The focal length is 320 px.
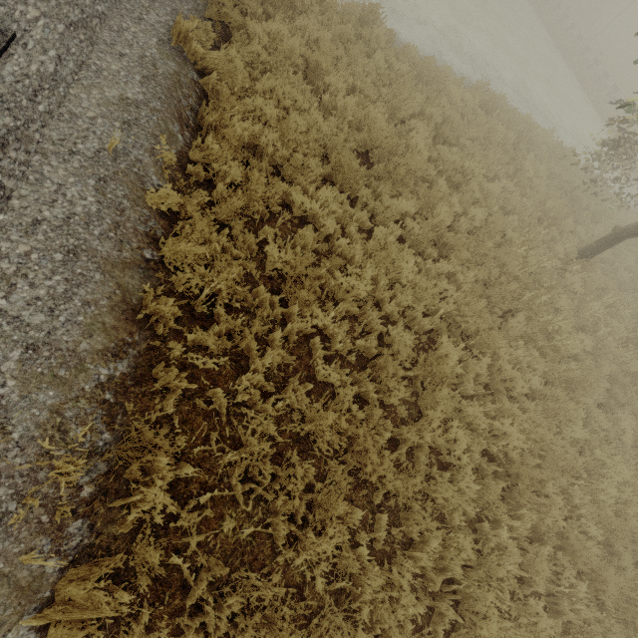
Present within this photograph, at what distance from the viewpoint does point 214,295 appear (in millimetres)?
4234

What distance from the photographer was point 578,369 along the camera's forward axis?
6.73 meters

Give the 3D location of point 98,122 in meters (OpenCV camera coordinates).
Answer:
(-2.65, -2.36, 3.82)

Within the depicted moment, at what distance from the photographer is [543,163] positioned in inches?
448

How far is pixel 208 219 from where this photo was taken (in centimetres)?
446

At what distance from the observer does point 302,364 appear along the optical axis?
4.43 m

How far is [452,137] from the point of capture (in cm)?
867

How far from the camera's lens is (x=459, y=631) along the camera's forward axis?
3.76 metres

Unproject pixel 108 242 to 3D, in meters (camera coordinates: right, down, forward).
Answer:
(-2.22, -0.80, 3.36)

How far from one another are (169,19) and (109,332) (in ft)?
17.7

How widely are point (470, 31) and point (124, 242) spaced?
2241cm

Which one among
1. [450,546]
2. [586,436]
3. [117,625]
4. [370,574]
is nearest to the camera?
[117,625]

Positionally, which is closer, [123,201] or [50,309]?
[50,309]

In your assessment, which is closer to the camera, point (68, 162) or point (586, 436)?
point (68, 162)

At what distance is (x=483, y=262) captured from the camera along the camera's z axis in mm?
7516

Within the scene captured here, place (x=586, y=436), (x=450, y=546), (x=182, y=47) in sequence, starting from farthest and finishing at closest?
(x=586, y=436), (x=182, y=47), (x=450, y=546)

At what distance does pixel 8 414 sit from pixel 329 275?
3778mm

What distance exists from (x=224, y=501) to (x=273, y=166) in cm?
521

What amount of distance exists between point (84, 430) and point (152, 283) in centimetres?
170

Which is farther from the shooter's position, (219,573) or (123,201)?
(123,201)

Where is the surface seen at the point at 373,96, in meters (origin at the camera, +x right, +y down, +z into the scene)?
(1.32, -5.42, 7.76)

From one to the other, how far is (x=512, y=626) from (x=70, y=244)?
6740 mm
